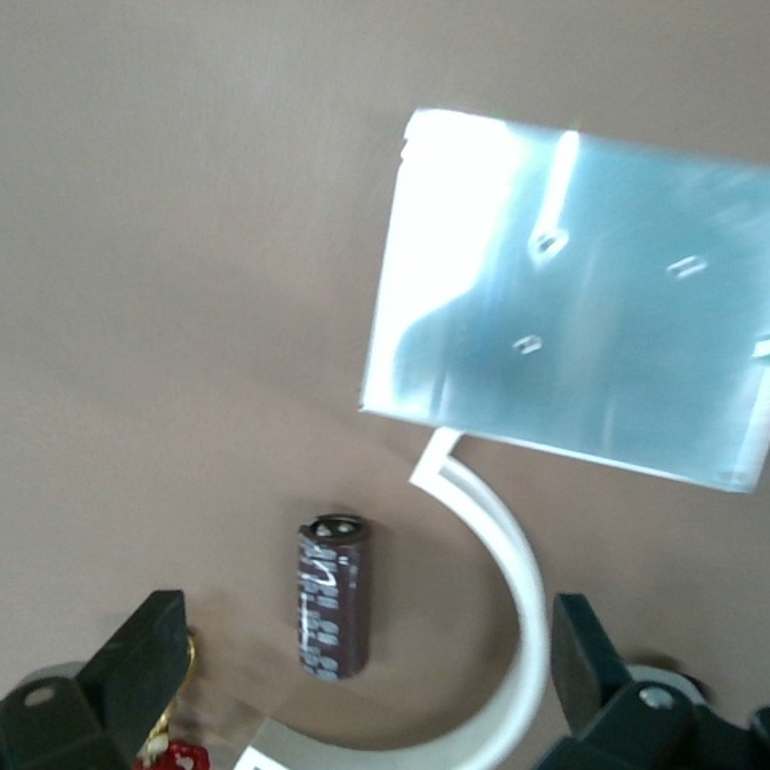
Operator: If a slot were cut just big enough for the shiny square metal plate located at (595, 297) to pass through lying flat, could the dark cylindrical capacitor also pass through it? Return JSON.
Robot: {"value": "yes"}
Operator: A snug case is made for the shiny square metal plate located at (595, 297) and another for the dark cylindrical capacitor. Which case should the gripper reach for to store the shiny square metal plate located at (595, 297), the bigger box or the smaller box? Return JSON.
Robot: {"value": "the bigger box"}
